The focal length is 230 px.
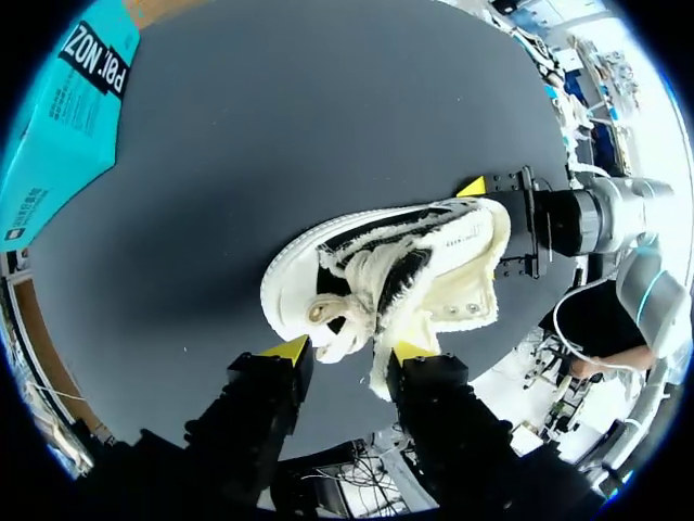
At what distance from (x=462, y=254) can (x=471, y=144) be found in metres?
0.146

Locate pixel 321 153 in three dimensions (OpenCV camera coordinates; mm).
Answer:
(-25, -94, 197)

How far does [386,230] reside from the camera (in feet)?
0.544

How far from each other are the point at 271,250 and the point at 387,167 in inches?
5.39

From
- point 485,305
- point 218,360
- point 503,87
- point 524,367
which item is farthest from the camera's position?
point 524,367

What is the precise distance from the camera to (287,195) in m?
0.195

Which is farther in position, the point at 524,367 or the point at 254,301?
the point at 524,367

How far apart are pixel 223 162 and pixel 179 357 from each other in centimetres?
21.1

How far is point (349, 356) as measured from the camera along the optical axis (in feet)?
0.762

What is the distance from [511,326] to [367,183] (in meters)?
0.340

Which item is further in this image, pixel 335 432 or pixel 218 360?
pixel 335 432

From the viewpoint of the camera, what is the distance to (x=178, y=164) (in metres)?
0.162

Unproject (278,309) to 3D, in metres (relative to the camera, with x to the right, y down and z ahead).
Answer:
(-0.056, 0.043, 0.171)

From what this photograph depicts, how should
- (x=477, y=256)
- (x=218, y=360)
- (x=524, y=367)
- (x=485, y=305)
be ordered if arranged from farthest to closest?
(x=524, y=367) > (x=477, y=256) > (x=218, y=360) > (x=485, y=305)

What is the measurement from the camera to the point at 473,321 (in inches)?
5.91

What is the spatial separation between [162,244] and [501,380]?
2.441 metres

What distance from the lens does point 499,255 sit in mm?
212

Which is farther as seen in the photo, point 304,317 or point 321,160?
point 321,160

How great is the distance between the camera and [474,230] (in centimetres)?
22.7

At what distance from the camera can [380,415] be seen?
25.9 centimetres

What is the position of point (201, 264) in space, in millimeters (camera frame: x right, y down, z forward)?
(-137, 9, 181)

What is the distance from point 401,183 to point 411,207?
1.45 inches

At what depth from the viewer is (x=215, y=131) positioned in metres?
0.167
